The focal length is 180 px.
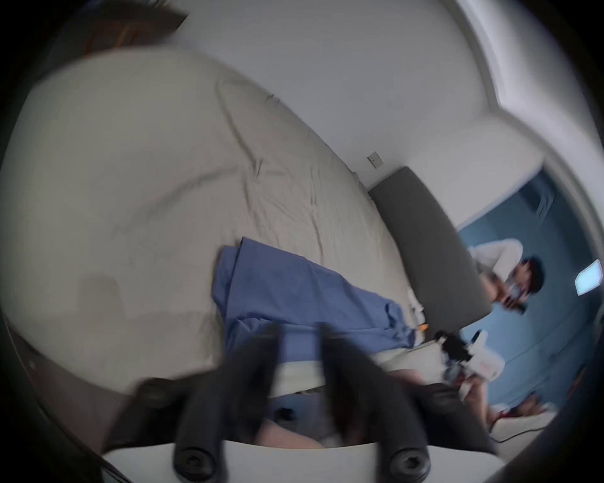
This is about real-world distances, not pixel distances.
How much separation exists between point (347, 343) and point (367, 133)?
5.329 feet

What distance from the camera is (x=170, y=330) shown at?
0.396 feet

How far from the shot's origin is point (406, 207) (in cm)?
136.0

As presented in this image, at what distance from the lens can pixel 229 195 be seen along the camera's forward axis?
0.862 ft

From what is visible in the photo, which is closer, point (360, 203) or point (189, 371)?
point (189, 371)

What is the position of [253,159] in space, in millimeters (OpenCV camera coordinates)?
(-107, -182, 369)

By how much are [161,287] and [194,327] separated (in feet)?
0.163

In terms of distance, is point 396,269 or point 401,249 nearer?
point 396,269

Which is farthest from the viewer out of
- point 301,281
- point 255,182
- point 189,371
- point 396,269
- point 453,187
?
point 453,187

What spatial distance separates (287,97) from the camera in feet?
3.351

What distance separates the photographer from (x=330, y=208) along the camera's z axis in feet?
1.870

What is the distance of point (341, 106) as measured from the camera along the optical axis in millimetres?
1096

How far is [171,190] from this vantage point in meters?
0.186

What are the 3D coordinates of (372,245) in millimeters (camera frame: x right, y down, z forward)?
(311, 18, 758)

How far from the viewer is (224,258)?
0.203 metres

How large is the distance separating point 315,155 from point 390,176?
1.189 meters

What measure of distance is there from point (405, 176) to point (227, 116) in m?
1.623

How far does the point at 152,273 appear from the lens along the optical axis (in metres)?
0.132

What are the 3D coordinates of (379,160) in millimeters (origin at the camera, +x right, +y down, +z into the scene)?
(732, -765, 1497)

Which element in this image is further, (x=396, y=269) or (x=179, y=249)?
(x=396, y=269)

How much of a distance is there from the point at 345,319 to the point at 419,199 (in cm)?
141.9

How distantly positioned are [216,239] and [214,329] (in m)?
0.107

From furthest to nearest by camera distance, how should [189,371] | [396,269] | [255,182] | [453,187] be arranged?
1. [453,187]
2. [396,269]
3. [255,182]
4. [189,371]
